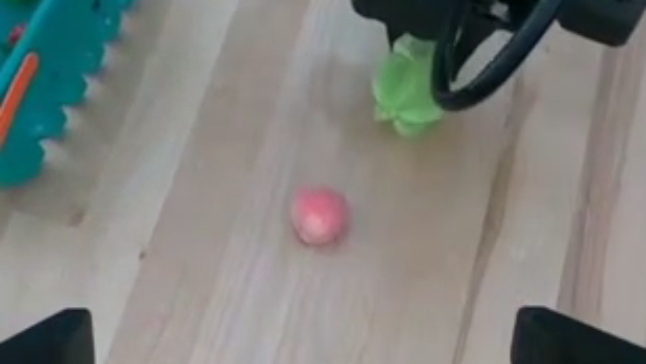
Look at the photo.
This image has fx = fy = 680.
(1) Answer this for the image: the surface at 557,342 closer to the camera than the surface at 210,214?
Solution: yes
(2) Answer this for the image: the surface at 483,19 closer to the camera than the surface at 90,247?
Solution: yes
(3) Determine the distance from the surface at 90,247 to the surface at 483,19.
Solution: 0.257 metres or so.
